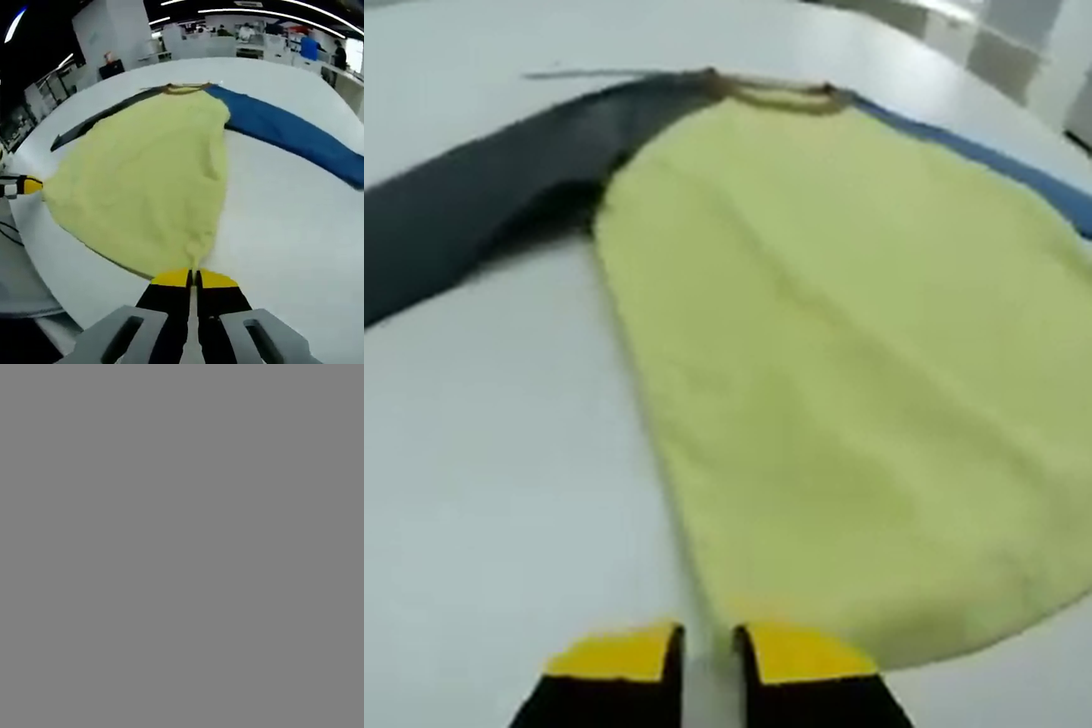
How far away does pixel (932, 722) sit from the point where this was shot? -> 4.8 inches
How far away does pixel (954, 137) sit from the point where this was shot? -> 17.9 inches
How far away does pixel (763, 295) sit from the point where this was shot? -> 8.9 inches
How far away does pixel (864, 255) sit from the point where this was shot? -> 10.5 inches
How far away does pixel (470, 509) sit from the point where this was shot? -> 5.5 inches
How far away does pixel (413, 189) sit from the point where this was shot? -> 9.6 inches
